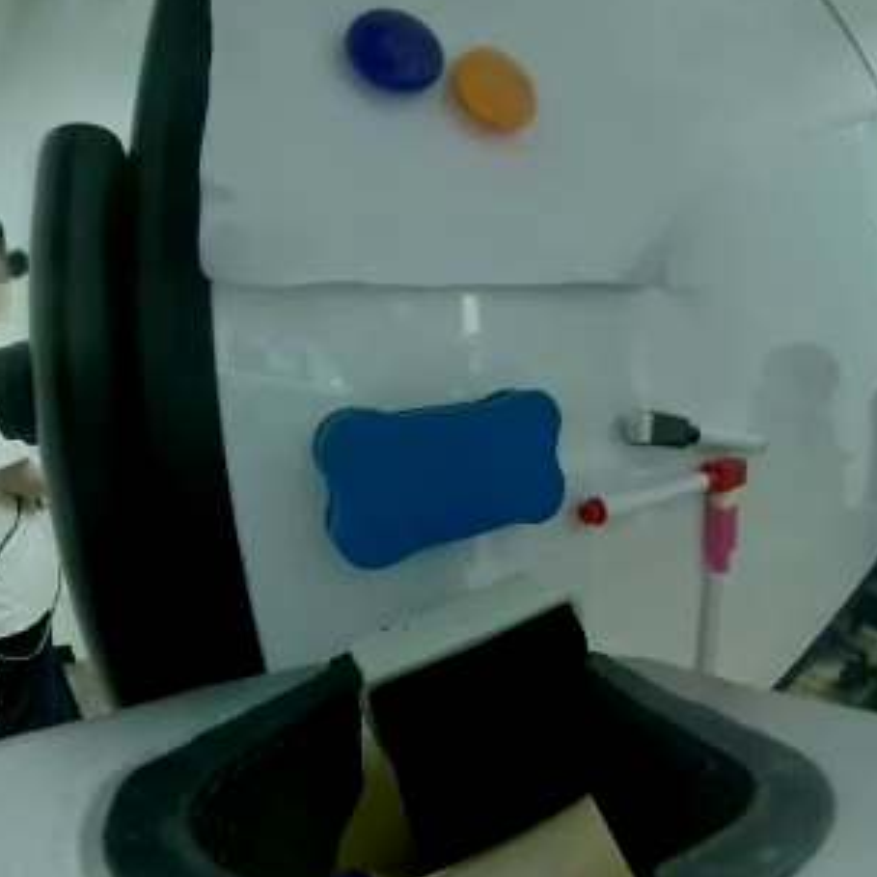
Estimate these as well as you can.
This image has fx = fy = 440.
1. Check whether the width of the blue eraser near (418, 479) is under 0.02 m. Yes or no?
No.
